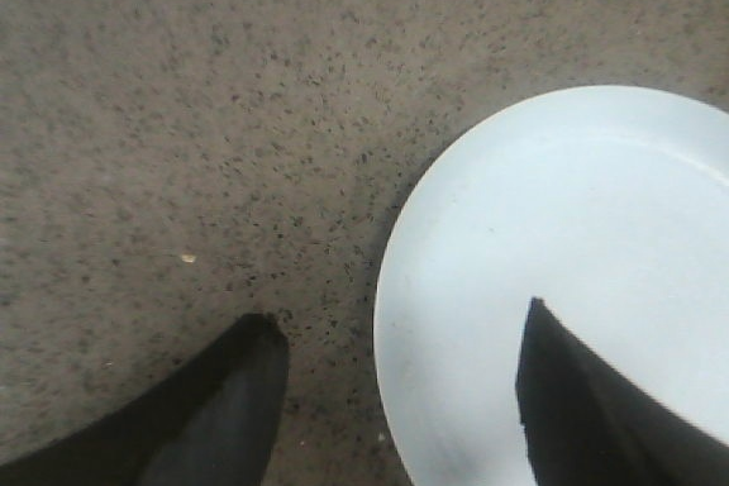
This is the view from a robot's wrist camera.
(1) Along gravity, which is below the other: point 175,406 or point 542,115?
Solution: point 542,115
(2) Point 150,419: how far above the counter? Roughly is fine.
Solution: 12 cm
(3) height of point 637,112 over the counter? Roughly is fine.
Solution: 2 cm
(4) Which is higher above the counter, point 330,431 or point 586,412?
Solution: point 586,412
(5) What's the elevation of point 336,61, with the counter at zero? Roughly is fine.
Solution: 0 cm
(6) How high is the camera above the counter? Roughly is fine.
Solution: 21 cm
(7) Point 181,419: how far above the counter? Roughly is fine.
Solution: 12 cm
